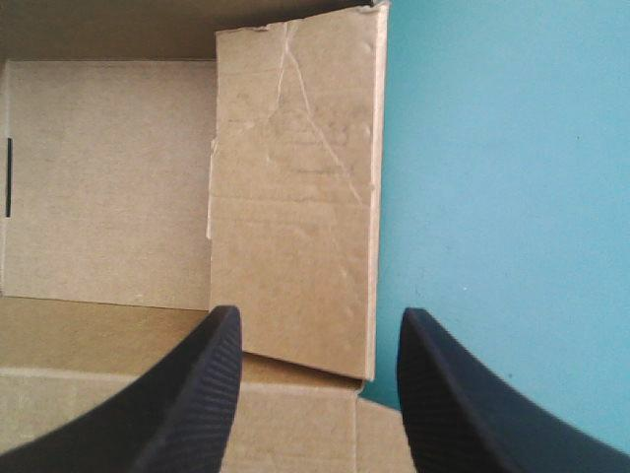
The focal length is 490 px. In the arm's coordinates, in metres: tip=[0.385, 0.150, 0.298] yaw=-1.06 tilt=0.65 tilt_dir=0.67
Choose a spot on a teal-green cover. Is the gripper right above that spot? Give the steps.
Teal-green cover: pixel (492, 196)
Spot straight below the gripper: (352, 350)
Error right in the image ≈ 0.098 m
Error up in the image ≈ 0.106 m
Image right, in the arm's axes = (cos(yaw), sin(yaw)) = (cos(-1.06), sin(-1.06)) = (0.489, -0.872)
Image up, in the arm's axes = (-sin(yaw), cos(yaw)) = (0.872, 0.489)
Move = error right × image right + error up × image up = 0.098 × (0.489, -0.872) + 0.106 × (0.872, 0.489) = (0.140, -0.034) m
Target = tip + move = (0.385, 0.150) + (0.140, -0.034) = (0.525, 0.116) m
Length of the move = √(0.140² + (-0.034)²) = 0.144 m
Lined up (within 0.02 m)? 0.144 ≥ 0.02, so no
